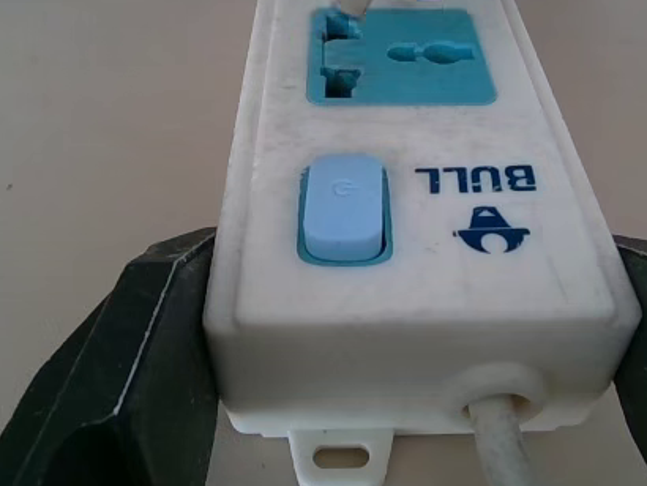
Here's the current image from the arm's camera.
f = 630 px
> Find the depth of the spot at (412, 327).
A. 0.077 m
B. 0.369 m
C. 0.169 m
A. 0.077 m
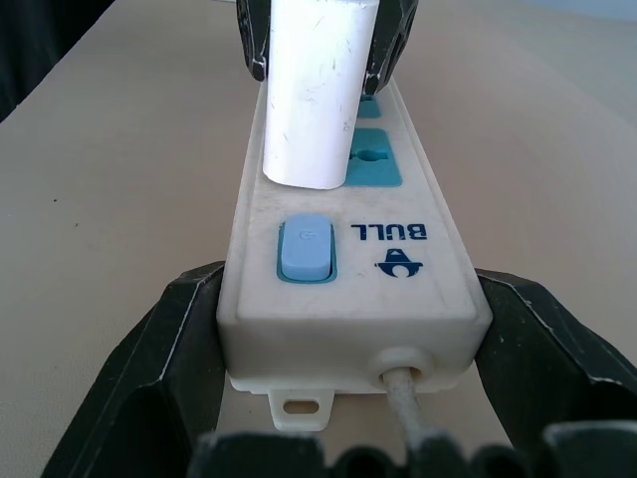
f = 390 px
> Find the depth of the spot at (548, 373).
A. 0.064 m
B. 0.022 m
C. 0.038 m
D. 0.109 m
A. 0.064 m
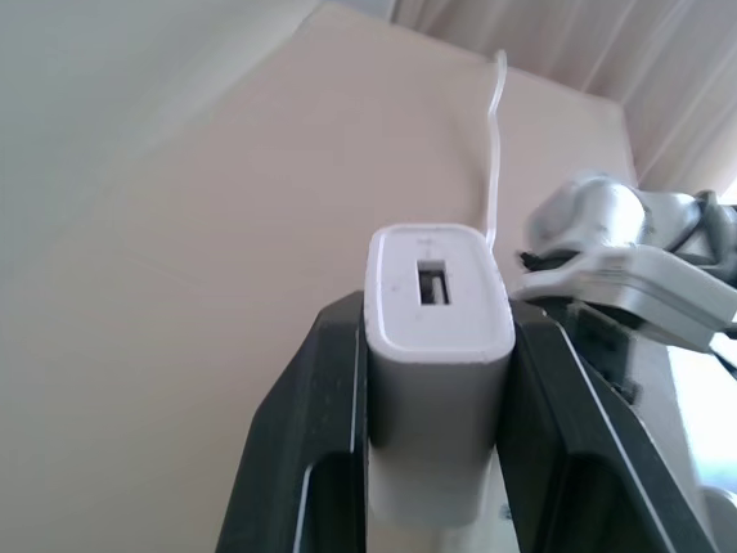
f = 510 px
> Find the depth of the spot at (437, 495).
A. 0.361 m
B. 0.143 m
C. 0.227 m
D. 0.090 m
D. 0.090 m
